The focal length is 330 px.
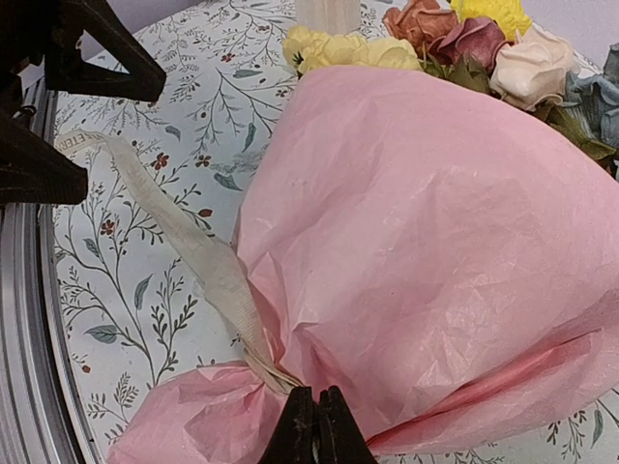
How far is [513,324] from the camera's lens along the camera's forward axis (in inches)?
3.40

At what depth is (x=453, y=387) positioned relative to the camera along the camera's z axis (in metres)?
0.09

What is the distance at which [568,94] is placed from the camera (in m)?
0.14

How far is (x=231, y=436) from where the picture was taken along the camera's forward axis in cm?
10.4

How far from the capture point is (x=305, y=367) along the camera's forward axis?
0.10 metres

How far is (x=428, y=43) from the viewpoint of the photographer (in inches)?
7.06

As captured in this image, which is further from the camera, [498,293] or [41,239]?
[41,239]

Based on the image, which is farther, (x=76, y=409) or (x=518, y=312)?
(x=76, y=409)

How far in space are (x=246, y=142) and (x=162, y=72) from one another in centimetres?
15.6

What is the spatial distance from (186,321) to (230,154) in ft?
0.47

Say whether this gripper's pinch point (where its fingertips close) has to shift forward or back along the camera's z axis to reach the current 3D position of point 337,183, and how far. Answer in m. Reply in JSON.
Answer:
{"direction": "forward", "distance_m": 0.023}

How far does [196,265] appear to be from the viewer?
225 mm

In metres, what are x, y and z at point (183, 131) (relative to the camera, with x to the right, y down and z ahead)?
(-0.123, -0.094, 0.292)

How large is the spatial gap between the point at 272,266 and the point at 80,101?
1.428 ft

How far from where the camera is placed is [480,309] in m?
0.09

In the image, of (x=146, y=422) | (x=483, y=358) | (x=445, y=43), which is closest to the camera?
(x=483, y=358)

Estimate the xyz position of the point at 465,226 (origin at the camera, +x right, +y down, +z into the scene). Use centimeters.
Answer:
(4.8, -0.1, 9.5)

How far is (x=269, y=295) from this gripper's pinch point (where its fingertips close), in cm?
3.9

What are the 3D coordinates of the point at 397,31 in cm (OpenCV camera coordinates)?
(5.7, -13.2, 18.7)

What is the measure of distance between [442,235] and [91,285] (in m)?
0.26

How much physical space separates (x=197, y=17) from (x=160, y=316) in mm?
455

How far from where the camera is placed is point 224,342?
0.651ft

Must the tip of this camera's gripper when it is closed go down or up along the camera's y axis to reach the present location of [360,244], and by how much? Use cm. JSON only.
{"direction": "up", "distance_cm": 4.8}

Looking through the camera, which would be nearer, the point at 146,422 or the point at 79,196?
the point at 79,196

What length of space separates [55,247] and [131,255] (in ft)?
0.32

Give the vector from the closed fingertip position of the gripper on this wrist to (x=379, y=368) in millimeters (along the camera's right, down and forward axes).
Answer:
(20, -8, 3)

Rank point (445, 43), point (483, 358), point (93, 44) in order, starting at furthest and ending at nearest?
point (93, 44), point (445, 43), point (483, 358)
